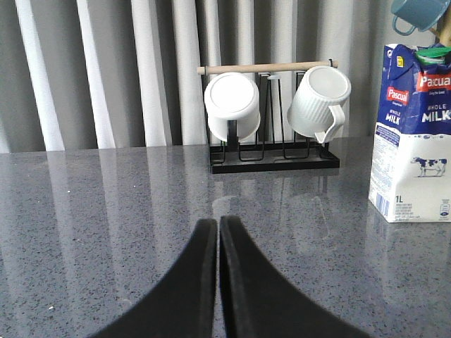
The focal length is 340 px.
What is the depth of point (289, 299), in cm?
6.9
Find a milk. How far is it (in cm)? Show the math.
Location: (416, 134)
Opposite edges: (409, 48), (409, 222)
Apparent size = 222 − 48 = 174 px
Actual size ≈ 19.8 cm
Depth = focal length × actual size / apparent size = 340 × 19.8 / 174 = 38.7 cm
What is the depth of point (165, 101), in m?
0.754
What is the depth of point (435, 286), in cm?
30.3
